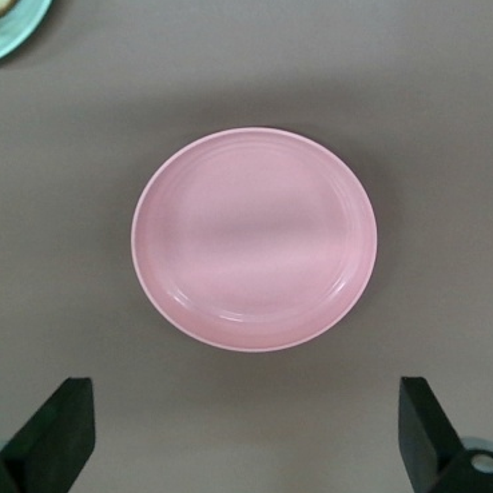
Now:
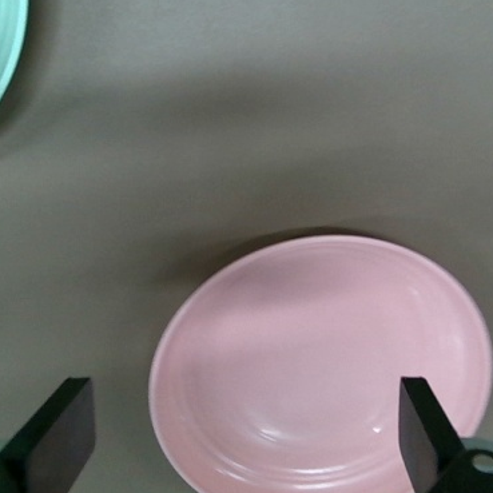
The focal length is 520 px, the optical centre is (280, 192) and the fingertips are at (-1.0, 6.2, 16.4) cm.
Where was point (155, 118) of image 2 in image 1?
[145, 41]
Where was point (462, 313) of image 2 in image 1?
[361, 204]
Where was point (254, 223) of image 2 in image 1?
[212, 118]
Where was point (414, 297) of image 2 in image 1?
[327, 187]
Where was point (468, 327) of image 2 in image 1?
[364, 216]
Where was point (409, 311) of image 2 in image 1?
[323, 198]
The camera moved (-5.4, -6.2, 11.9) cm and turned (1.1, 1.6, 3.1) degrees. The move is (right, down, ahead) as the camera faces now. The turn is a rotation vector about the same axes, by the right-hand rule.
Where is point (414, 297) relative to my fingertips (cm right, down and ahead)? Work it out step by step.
Same point in image 1: (327, 187)
Lens distortion: small
Corrected for the turn = (327, 187) rotated by (-1.1, -1.6, -3.1) degrees = (312, 195)
Shift in x = 312 − 414 = -102 px
Pixels from centre = 312 − 280 = 32 px
Depth = (focal length × move right − pixels from centre × move ahead) / shift = (520 × (-5.4) − 32 × 11.9) / (-102) = (-2808 − 380.8) / (-102) = -3188.8 / (-102) = 31.3 cm
Right of the camera = (x − centre x) × depth / focal length = (414 − 280) × 31.3 / 520 = 8.1 cm
Down from the camera = (y − centre y) × depth / focal length = (297 − 192) × 31.3 / 520 = 6.3 cm
From the fingertips = (right, down, depth) − fingertips = (8.1, 6.3, 31.3) − (-1.0, 6.2, 16.4) = (9.1, 0.1, 14.9) cm
Between the fingers? no
